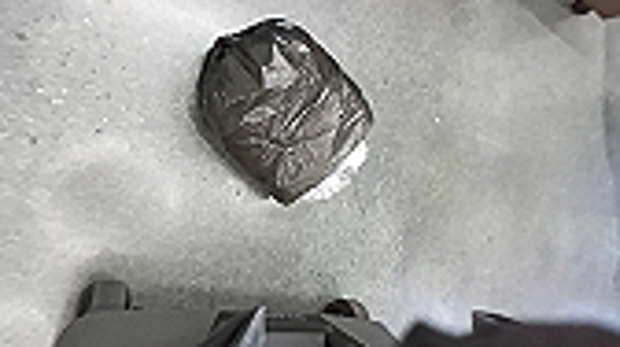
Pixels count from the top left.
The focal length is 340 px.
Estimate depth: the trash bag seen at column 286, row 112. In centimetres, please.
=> About 63.9 centimetres
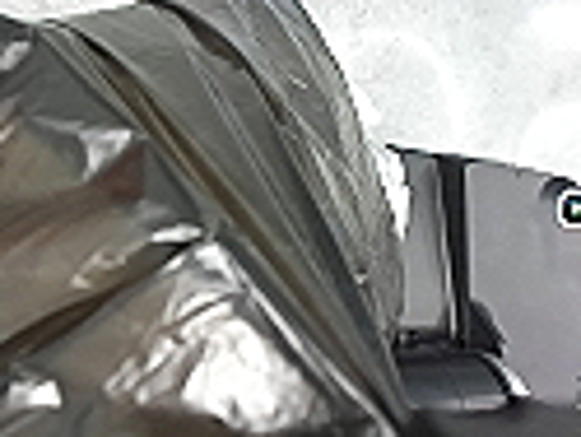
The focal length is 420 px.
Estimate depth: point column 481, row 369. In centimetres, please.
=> About 44.2 centimetres
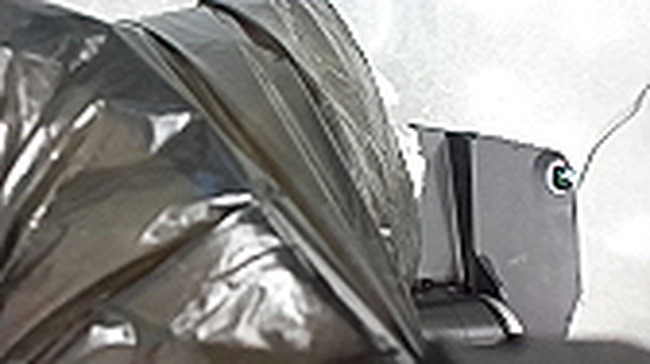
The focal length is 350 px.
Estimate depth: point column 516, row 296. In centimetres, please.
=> About 55.9 centimetres
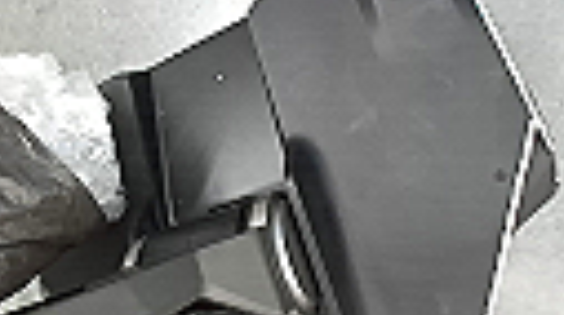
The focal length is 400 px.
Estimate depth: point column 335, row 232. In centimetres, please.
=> About 39.8 centimetres
